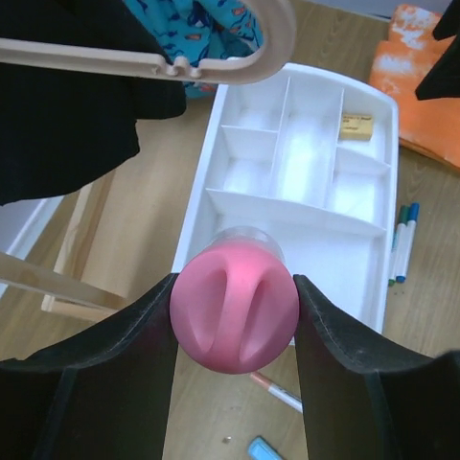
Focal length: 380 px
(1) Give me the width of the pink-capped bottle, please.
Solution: 0.041m.
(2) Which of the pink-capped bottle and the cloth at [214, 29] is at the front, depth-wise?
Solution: The pink-capped bottle.
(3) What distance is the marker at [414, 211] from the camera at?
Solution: 0.554m.
